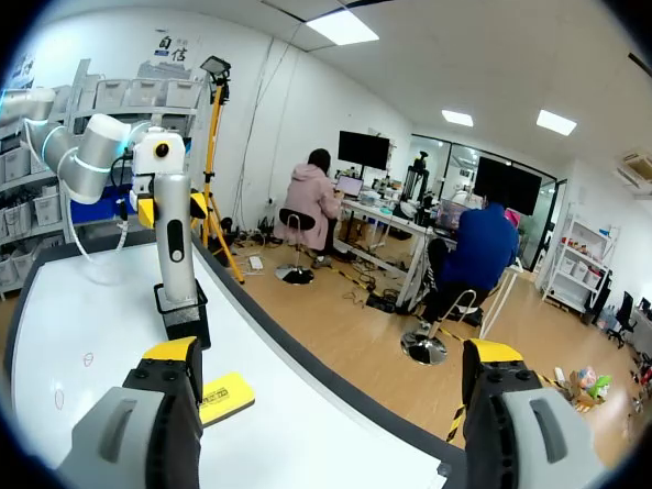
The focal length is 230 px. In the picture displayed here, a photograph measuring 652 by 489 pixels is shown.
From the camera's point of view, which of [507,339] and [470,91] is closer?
[507,339]

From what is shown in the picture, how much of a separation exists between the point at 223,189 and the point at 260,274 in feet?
3.780

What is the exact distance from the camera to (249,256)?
2353mm

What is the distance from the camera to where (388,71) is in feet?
8.807

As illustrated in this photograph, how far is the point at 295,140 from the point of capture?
2.946m

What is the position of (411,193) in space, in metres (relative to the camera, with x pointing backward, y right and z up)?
(-3.982, 1.570, 0.929)

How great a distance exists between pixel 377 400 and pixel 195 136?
2677mm

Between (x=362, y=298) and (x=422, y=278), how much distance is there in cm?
56.2

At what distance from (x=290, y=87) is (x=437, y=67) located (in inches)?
77.59

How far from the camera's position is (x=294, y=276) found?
2112 millimetres

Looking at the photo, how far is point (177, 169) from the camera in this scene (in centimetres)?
29.0

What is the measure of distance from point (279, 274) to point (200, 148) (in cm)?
154.8

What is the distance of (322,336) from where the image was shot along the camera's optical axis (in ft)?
4.854

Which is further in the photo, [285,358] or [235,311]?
[235,311]

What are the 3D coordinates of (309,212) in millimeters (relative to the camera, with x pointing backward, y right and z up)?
(-1810, -130, 250)

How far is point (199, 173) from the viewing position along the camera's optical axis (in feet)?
6.897

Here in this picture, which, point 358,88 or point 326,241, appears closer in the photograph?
point 326,241

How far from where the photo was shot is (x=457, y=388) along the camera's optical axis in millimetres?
1098

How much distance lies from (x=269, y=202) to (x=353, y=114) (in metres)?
2.158

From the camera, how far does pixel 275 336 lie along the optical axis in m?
0.391

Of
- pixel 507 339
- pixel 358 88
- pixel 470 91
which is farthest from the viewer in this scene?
pixel 358 88

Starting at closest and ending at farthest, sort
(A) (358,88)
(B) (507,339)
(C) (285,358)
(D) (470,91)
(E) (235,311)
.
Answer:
(C) (285,358), (E) (235,311), (B) (507,339), (D) (470,91), (A) (358,88)

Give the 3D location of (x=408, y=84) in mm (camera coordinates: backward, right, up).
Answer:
(-2936, 1323, 2614)
